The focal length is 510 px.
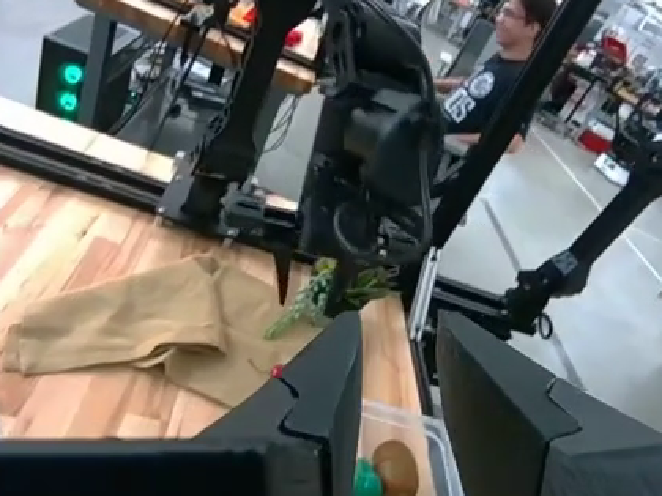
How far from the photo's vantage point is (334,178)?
0.445 meters

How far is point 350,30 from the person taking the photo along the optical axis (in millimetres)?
408

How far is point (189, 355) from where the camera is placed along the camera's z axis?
1.992 feet

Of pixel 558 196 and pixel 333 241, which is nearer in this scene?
pixel 333 241

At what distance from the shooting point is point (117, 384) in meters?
0.551

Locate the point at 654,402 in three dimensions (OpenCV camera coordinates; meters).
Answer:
(1.738, 0.829, 2.617)

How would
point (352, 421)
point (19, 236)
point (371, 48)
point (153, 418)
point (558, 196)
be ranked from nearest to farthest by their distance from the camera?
point (352, 421), point (371, 48), point (153, 418), point (19, 236), point (558, 196)

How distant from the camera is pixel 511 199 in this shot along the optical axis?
412.1cm

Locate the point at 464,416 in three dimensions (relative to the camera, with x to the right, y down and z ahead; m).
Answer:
(0.023, 0.029, 0.087)

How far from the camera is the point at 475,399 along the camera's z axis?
8.2cm

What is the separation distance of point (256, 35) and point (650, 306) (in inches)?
155.37

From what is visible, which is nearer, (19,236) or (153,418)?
(153,418)

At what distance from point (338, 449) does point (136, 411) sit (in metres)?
0.527

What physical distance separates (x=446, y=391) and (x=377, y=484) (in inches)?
18.79

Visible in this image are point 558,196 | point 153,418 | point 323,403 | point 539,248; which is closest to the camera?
point 323,403

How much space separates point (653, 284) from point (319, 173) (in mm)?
4480

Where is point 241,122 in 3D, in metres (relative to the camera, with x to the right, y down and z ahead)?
(-0.123, -0.175, 0.719)

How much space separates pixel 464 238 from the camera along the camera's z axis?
3.185 meters

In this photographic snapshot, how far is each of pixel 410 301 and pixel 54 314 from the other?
53.5 cm

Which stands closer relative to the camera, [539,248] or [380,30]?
[380,30]

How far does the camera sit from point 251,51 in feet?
2.148

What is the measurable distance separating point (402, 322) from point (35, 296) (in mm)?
516

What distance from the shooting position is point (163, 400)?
1.828ft
